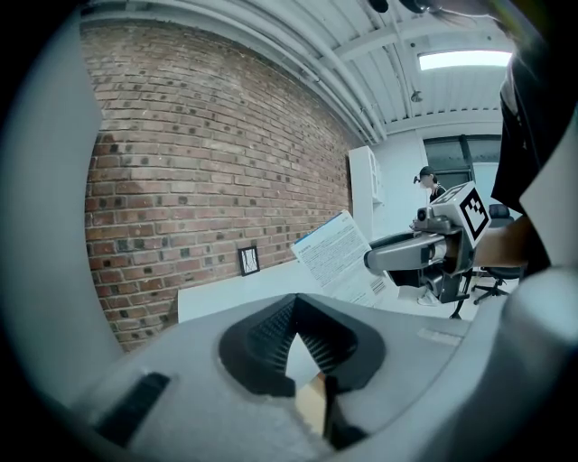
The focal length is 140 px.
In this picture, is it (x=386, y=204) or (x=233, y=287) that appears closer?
(x=233, y=287)

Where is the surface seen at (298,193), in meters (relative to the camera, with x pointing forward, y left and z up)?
(1.027, -0.034, 0.274)

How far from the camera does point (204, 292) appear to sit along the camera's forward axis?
1.656ft

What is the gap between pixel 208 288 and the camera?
21.47 inches

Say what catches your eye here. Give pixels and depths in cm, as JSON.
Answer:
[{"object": "box", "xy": [339, 258], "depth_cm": 16.3}]

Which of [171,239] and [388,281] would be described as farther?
[171,239]

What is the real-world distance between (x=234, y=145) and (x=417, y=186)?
268.8 centimetres

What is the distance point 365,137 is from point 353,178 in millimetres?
1387

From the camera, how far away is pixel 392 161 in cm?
203.2

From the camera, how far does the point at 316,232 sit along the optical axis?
166 millimetres

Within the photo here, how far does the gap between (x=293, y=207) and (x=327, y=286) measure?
0.868 meters

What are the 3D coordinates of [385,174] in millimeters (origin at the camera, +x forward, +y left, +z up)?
(2145, -1670, 1006)

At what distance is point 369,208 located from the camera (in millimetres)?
1468

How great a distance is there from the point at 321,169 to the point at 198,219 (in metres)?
1.116

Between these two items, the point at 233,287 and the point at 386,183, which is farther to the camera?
the point at 386,183

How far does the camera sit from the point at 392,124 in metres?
1.860

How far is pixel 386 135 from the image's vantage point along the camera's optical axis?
2.023 metres

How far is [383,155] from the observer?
2.128 metres
